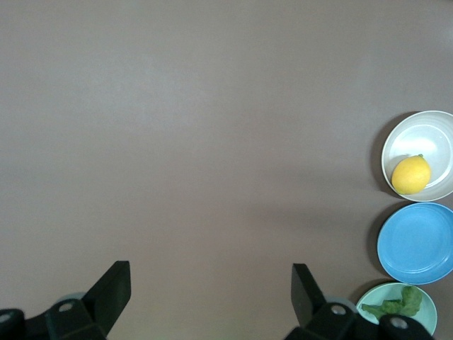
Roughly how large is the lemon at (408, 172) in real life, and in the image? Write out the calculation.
True size ≈ 7.5 cm
Edge pixels: (402, 159), (418, 191)
Size in pixels = √((418 - 402)² + (191 - 159)²) = 36 px
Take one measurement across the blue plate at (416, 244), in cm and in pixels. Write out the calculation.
True size ≈ 19.3 cm
Edge pixels: (414, 203), (414, 284)
Size in pixels = 284 - 203 = 81 px
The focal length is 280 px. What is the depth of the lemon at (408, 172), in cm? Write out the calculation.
Depth = focal length · true size / size in pixels = 280 · 7.5 / 36 = 58.3 cm
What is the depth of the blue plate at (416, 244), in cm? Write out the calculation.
Depth = focal length · true size / size in pixels = 280 · 19.3 / 81 = 66.7 cm
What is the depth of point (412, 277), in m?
0.640
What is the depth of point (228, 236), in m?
0.641
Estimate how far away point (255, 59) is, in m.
0.585
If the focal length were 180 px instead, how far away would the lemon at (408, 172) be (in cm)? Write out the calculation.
Depth = focal length · true size / size in pixels = 180 · 7.5 / 36 = 37.5 cm
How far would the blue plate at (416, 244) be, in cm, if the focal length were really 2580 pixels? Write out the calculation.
Depth = focal length · true size / size in pixels = 2580 · 19.3 / 81 = 614.7 cm
